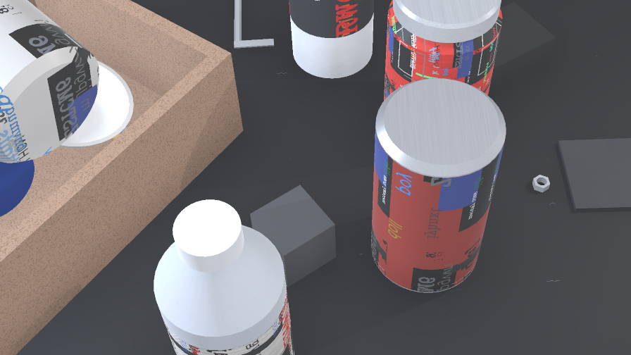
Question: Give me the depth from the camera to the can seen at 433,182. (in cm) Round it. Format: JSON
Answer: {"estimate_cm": 41}

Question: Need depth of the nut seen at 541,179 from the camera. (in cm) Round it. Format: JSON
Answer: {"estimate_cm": 55}

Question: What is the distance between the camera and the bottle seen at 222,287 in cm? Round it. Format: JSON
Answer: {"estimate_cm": 37}

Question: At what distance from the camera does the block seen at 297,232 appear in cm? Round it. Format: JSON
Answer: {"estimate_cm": 49}

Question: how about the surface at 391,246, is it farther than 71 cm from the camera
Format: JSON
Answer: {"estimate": false}

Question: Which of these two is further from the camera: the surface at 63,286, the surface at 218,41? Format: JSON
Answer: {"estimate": "surface at 218,41"}

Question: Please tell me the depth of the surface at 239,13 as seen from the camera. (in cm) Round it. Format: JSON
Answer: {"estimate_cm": 65}

